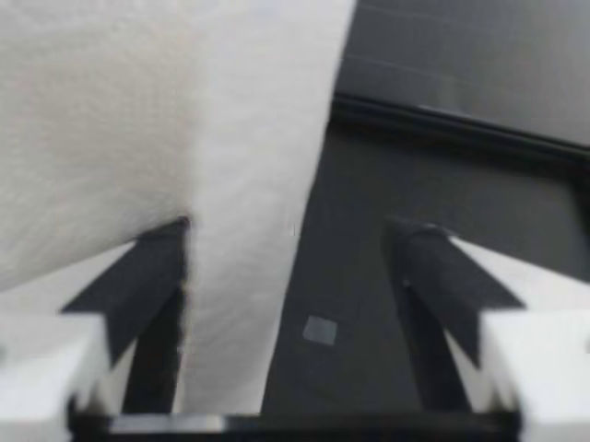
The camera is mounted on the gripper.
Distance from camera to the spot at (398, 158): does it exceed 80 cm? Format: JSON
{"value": false}

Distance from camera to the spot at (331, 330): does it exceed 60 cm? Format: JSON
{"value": false}

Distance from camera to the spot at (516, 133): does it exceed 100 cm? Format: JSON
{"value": false}

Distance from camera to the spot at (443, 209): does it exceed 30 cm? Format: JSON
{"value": true}

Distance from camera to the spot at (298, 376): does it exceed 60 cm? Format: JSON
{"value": false}

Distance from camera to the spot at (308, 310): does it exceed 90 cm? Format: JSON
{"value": false}

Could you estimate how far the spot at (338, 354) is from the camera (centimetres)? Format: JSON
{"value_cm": 37.1}

